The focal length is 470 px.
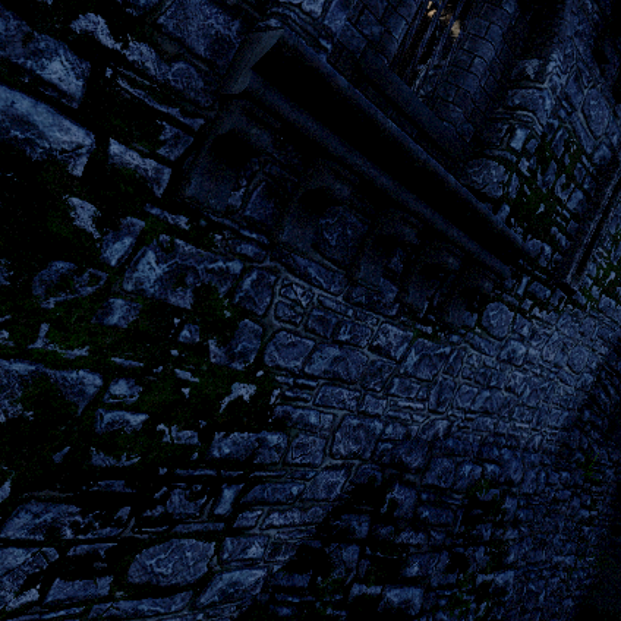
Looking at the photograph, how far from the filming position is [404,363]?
596 centimetres

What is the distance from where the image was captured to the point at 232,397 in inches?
183

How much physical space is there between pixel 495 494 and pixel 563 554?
14.5 ft

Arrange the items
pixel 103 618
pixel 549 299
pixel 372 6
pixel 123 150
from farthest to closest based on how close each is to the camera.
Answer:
pixel 549 299 → pixel 103 618 → pixel 372 6 → pixel 123 150

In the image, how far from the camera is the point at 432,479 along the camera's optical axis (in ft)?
22.4

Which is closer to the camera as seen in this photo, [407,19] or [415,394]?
[407,19]

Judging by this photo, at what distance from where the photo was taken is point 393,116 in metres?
4.91

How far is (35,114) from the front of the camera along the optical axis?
9.86 ft

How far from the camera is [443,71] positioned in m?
5.28

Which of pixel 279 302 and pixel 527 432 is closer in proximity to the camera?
pixel 279 302

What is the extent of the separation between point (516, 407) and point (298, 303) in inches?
215

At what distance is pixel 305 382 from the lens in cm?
512

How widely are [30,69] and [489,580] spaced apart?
951cm

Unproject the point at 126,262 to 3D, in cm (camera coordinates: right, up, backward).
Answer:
(-134, 37, -365)

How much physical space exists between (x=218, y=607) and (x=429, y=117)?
5867 millimetres

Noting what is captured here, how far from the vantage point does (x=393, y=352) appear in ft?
18.9

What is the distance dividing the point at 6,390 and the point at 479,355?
5676mm

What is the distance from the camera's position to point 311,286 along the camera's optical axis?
468 cm

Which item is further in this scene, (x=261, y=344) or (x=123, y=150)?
(x=261, y=344)

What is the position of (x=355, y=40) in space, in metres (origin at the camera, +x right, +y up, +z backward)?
(0.44, 2.67, -4.32)

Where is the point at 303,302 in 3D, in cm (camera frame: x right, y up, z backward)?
(-5, 10, -470)

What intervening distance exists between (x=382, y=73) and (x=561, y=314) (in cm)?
572

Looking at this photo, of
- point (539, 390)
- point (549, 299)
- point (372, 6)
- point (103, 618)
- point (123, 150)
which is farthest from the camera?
point (539, 390)
